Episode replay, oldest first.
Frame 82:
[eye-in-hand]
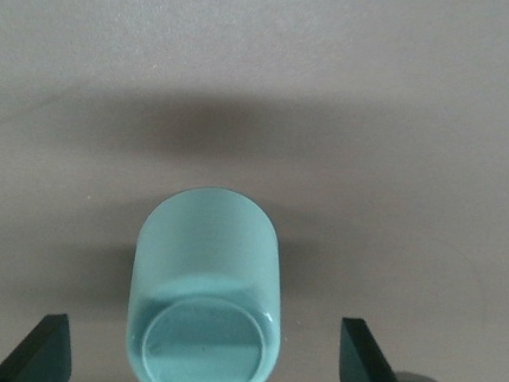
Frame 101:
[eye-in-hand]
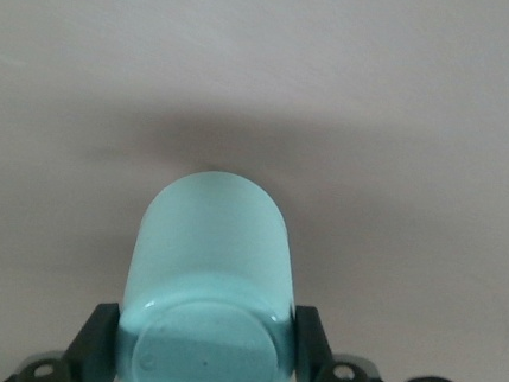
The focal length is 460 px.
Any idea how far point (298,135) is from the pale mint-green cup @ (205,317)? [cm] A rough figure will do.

15

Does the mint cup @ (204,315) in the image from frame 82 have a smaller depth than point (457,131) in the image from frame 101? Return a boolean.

True

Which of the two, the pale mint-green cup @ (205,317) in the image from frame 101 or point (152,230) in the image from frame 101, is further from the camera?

point (152,230) in the image from frame 101

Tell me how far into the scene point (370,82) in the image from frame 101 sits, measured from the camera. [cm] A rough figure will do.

26

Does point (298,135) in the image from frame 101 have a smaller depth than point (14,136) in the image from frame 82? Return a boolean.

False

